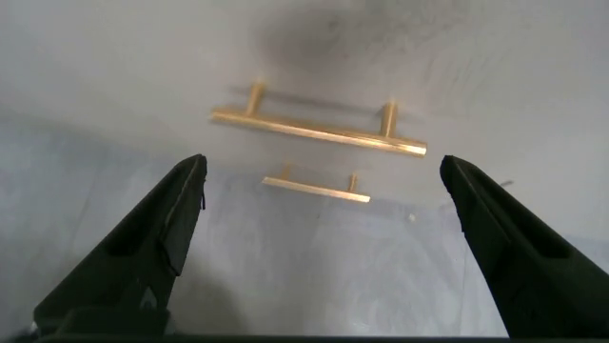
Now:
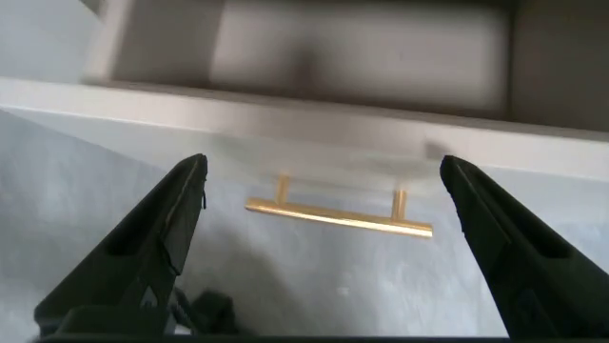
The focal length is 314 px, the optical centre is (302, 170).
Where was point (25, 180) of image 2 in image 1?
out of view
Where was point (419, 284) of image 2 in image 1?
[393, 326]
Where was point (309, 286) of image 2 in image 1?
[272, 322]
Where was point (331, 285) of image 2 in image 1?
[297, 322]
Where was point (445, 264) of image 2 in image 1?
[423, 304]
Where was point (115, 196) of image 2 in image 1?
[62, 208]
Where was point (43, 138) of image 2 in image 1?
out of view
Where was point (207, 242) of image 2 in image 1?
hidden
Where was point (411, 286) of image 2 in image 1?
[385, 327]
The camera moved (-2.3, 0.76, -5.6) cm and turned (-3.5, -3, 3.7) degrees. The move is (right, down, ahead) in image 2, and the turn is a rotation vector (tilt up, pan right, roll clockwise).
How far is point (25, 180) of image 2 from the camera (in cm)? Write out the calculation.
Match in image 1: out of view, so can't triangulate
Depth ~ 78.4 cm
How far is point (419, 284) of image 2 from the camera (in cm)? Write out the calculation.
Match in image 1: (393, 326)
Lens distortion: small
Without the rotation = (393, 326) rotated by (3.5, 3, -3.7) degrees = (418, 299)
Disparity in y = 299 - 284 = 15 px
Pixels from centre = 299 - 170 = 129 px
Depth = (focal length * move down - pixels from centre * move ahead) / disparity = (314 * 0.76 - 129 * (-5.6)) / 15 = (238.64 - (-722.4)) / 15 = 961.04 / 15 = 64.1 cm
